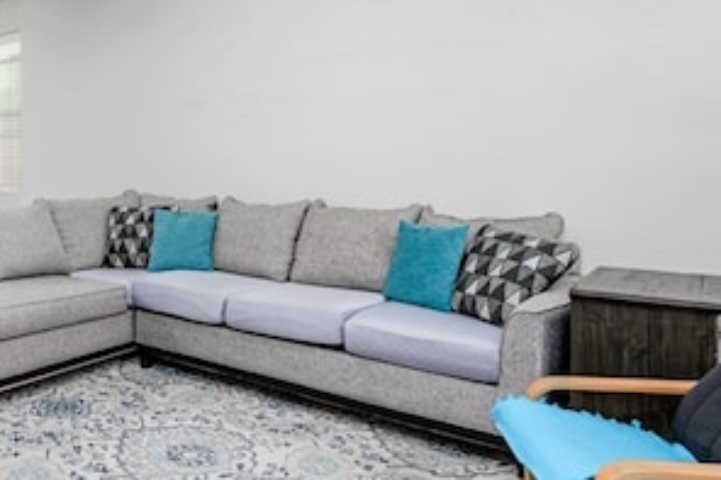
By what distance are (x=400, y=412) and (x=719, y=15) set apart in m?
2.32

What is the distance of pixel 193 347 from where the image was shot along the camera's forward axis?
368 cm

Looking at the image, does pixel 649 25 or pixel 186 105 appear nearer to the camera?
pixel 649 25

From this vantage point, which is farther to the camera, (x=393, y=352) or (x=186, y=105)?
(x=186, y=105)

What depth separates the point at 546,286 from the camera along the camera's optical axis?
3.25 metres

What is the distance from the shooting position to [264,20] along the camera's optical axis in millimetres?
4532

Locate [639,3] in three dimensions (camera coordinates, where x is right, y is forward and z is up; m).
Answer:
(1.30, 3.57, 1.16)

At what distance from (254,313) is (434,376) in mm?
963

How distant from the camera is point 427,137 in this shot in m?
4.09

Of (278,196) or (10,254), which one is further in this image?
(278,196)

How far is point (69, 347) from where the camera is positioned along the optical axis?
11.2ft

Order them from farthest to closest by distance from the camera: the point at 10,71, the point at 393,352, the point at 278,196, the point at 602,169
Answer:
the point at 10,71 → the point at 278,196 → the point at 602,169 → the point at 393,352

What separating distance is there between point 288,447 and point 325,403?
47 cm

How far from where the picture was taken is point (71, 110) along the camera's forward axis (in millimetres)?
5451

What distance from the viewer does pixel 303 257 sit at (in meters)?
3.97

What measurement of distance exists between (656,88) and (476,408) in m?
1.80

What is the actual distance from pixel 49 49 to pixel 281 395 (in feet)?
13.0

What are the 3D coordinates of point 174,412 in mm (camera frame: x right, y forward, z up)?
(-917, 3187, -840)

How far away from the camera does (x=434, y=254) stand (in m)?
3.50

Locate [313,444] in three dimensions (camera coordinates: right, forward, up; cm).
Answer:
(-23, 298, -88)

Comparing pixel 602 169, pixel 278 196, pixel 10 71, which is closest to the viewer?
pixel 602 169

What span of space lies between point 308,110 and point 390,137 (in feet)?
2.02

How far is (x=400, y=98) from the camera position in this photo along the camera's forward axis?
13.6ft
